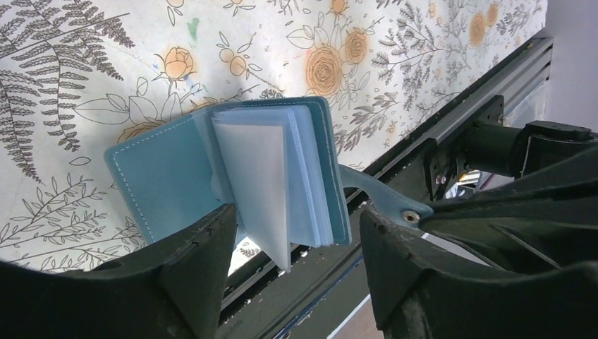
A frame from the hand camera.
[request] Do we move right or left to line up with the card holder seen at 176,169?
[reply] left
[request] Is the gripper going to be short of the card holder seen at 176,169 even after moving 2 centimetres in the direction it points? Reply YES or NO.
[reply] YES
